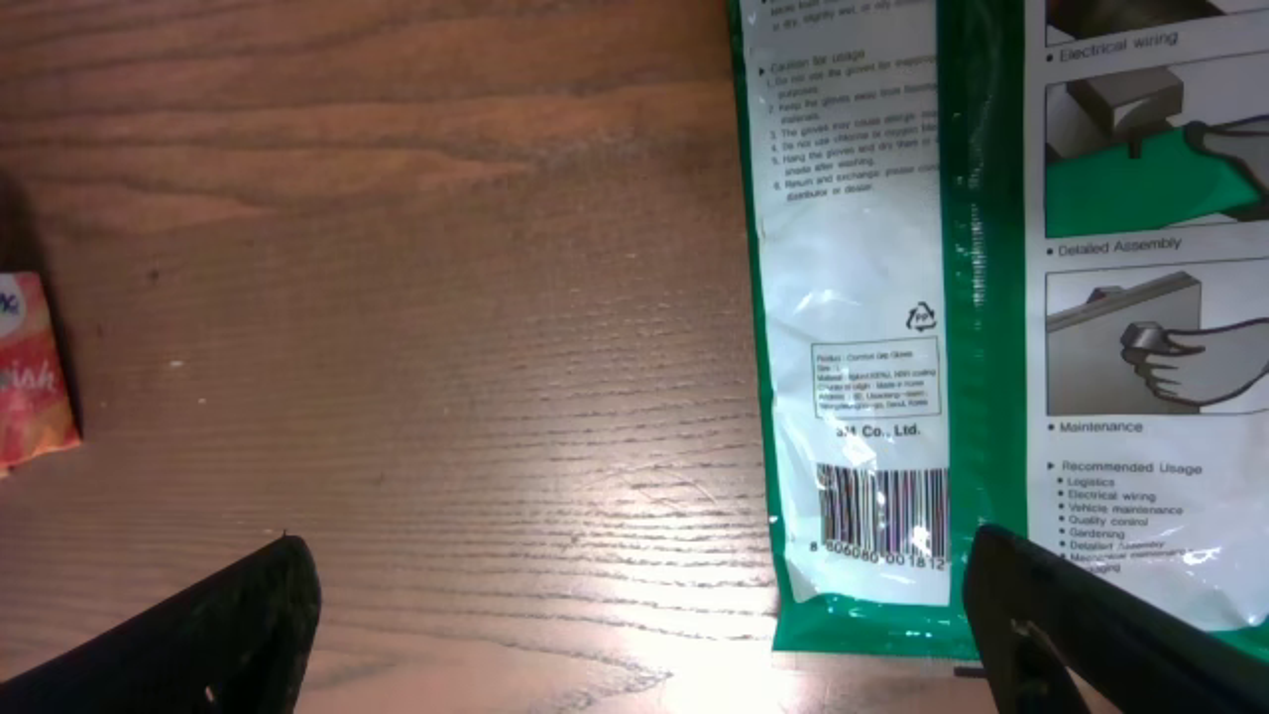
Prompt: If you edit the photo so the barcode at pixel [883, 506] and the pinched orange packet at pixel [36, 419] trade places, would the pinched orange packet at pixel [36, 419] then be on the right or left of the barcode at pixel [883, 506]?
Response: Right.

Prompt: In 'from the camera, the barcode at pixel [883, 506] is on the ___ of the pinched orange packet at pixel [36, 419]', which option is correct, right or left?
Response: Right.

